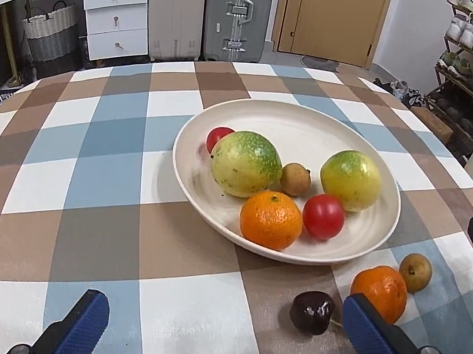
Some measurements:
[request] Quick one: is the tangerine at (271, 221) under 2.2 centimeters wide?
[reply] no
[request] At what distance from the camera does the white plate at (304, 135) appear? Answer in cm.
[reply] approx. 32.0 centimeters
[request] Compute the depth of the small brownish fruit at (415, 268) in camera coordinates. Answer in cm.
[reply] approx. 19.1 centimeters
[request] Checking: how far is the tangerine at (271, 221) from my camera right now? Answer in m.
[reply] approx. 0.192 meters
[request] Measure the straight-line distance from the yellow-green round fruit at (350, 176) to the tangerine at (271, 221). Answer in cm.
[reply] approx. 8.7 centimeters
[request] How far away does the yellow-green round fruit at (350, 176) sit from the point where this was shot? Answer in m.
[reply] approx. 0.219 meters
